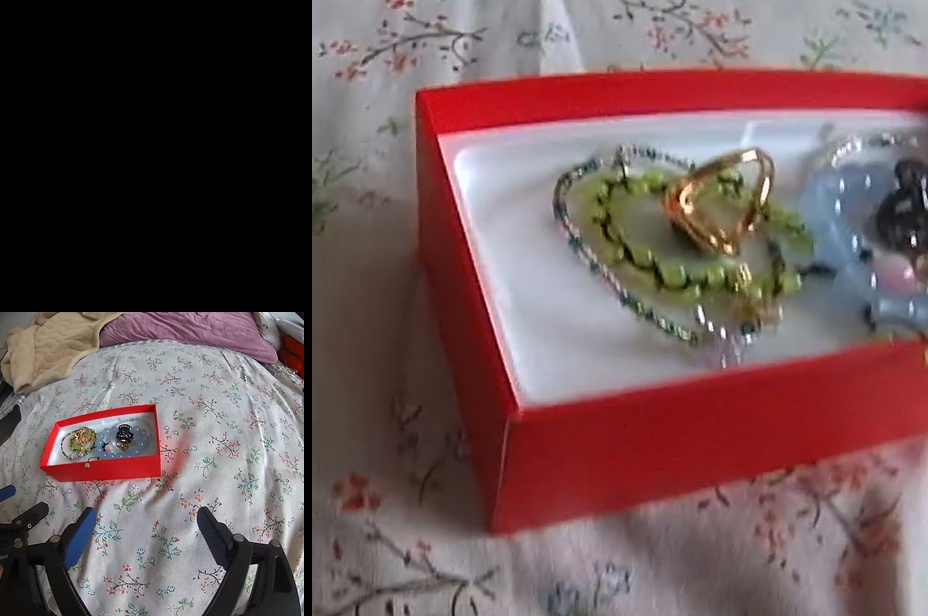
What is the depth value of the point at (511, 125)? 0.19 m
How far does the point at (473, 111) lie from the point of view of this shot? 0.18 m
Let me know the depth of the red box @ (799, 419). 0.17 m
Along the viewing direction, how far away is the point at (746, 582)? 0.17 m
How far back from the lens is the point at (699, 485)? 0.18 m
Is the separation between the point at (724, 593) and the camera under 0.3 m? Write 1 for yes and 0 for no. 1
